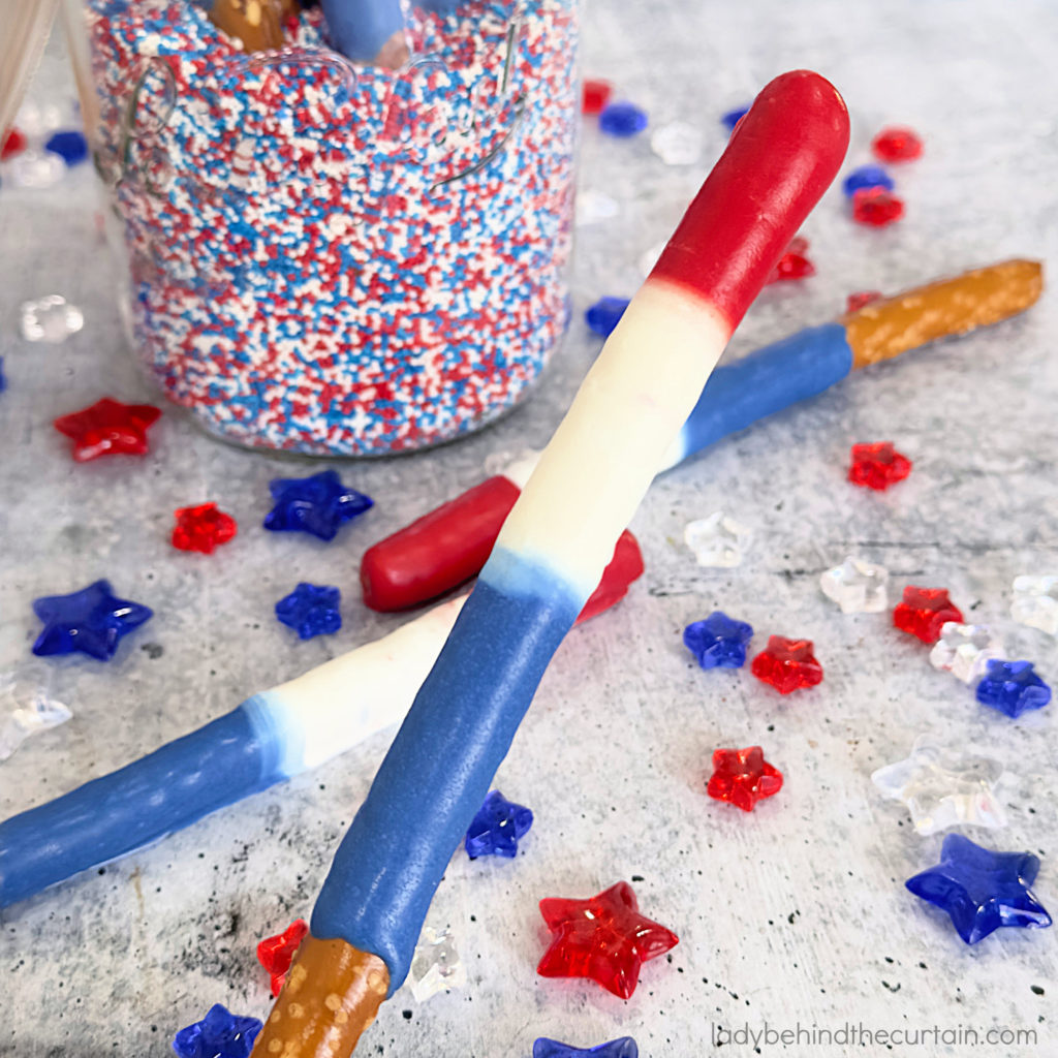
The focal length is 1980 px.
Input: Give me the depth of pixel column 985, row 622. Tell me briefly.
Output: Estimated at 41.4 cm.
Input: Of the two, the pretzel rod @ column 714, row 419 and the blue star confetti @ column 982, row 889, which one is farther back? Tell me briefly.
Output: Probably the pretzel rod.
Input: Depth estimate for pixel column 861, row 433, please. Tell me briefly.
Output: Depth: 46.4 cm.
